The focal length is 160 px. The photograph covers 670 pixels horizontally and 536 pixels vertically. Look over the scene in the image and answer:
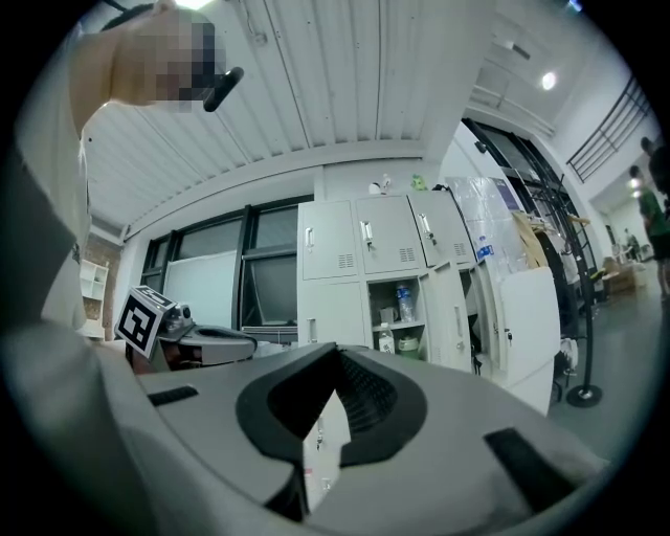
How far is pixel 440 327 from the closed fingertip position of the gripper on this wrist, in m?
0.59

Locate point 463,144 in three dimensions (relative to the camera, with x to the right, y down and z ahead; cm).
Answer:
(172.4, -163.3, 146.5)

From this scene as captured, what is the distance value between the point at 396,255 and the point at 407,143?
152.2 cm

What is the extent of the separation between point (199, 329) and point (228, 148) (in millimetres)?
1971

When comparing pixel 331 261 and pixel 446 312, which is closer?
pixel 446 312

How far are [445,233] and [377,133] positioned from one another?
137.5 cm

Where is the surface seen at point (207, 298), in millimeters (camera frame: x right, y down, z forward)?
(-1573, 411, 1606)

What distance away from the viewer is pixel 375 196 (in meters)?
0.82

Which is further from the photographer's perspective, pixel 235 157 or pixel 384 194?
pixel 235 157

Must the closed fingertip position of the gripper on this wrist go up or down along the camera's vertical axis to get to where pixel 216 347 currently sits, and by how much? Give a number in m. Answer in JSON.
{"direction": "down", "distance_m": 0.054}

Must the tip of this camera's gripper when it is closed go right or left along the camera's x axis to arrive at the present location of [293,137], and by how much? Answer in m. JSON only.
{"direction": "left", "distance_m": 0.427}

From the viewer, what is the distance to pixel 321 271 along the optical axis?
0.73m

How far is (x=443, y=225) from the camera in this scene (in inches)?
28.08

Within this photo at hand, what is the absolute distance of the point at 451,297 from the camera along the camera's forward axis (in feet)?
1.48

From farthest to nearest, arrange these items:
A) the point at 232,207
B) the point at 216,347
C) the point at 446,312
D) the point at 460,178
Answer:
the point at 232,207
the point at 460,178
the point at 446,312
the point at 216,347

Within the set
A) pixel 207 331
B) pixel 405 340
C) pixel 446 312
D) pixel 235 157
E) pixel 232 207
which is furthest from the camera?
pixel 232 207

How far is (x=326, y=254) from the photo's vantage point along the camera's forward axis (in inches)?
29.63

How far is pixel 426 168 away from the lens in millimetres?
1402

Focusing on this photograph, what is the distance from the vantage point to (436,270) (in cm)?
53.2

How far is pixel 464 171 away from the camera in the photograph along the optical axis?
1.37m

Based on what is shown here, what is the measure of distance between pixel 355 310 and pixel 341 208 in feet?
1.72

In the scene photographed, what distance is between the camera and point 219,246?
72.42 inches

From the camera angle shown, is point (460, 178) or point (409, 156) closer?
point (460, 178)

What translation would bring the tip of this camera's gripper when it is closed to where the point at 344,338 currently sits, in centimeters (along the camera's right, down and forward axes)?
(4.6, 25.9, 52.8)

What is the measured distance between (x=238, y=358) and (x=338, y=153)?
5.942ft

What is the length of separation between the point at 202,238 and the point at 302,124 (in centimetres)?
206.5

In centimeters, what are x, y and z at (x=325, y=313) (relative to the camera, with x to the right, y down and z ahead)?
(-4.7, 21.2, 67.5)
